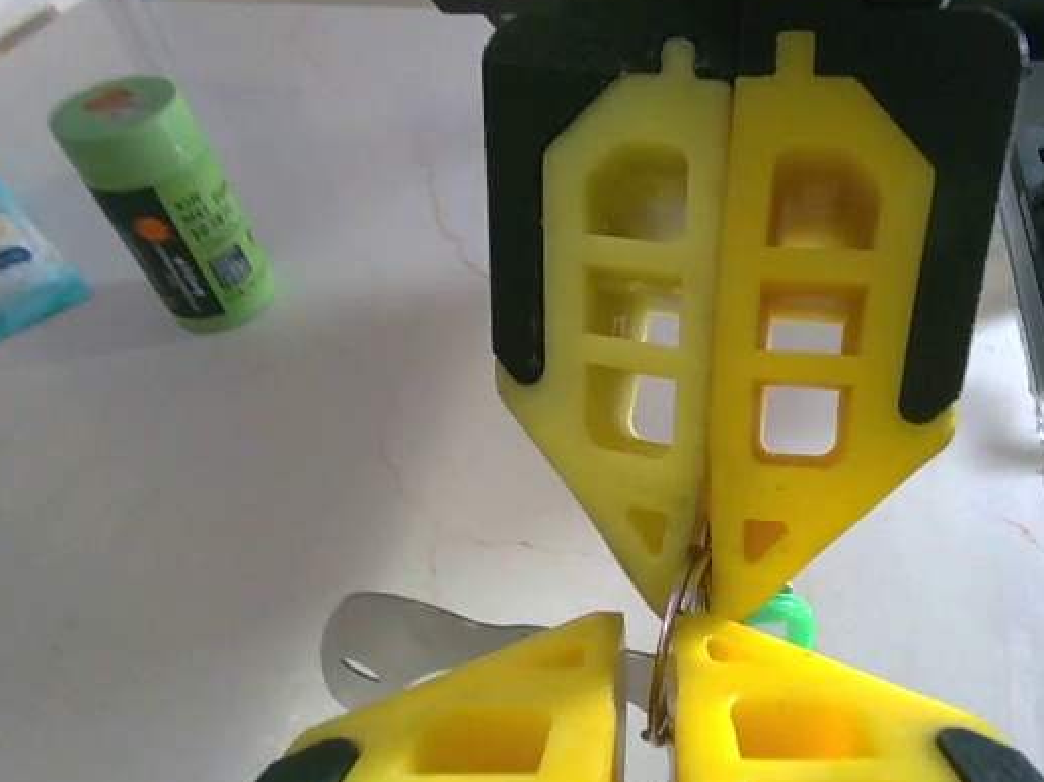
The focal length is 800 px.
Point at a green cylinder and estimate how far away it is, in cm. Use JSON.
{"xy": [132, 136], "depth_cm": 30.5}
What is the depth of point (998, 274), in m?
0.381
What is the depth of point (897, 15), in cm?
7.1
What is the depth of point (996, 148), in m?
0.072
